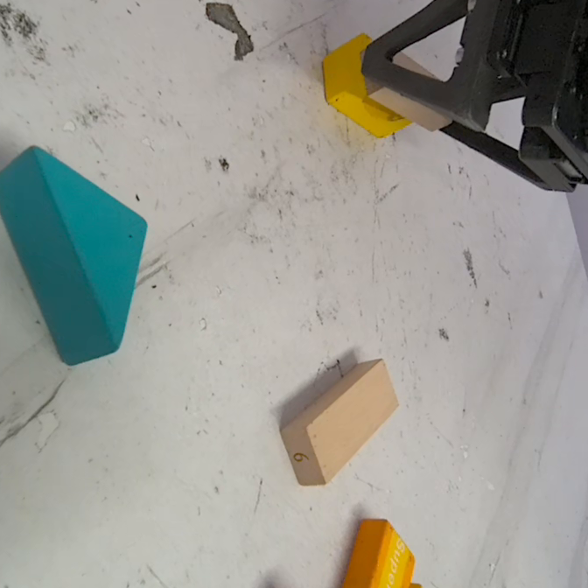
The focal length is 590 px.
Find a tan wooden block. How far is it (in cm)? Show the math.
Pixel: (323, 437)
Endpoints: (320, 396), (362, 446)
Size in the image = √((362 − 320)² + (446 − 396)²) = 65 px
Real size ≈ 3.0 cm
Distance from the camera = focal length × real size ÷ size in the image = 590 × 3.0 ÷ 65 = 27.2 cm
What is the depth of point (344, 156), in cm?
34.2
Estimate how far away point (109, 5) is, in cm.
23.5
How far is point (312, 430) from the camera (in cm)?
24.7
